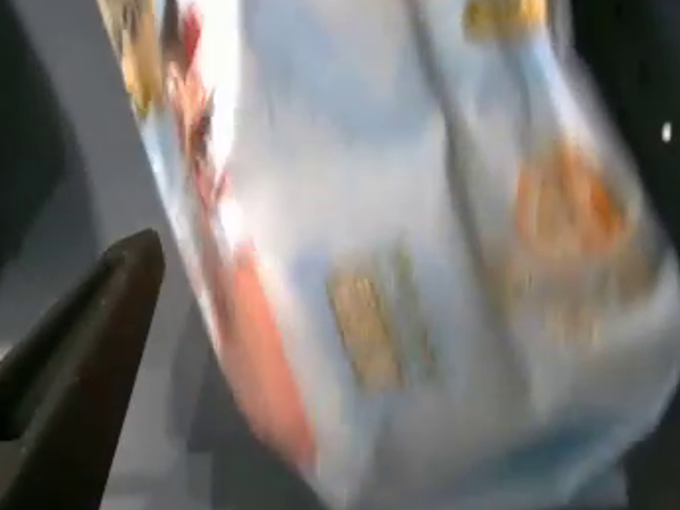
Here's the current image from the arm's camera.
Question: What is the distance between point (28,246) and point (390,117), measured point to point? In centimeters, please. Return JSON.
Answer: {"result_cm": 10.9}

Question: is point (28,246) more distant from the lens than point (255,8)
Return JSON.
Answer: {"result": true}

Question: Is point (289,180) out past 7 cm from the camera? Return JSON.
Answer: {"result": true}

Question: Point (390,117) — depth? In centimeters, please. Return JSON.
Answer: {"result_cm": 11.2}

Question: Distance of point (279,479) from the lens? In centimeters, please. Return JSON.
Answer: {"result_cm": 18.3}

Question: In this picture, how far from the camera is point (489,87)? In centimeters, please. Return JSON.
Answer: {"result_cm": 11.9}

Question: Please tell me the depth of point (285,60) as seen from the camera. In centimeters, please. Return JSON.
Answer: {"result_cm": 10.7}

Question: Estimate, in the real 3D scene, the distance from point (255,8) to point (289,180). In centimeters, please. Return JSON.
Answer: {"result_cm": 2.9}

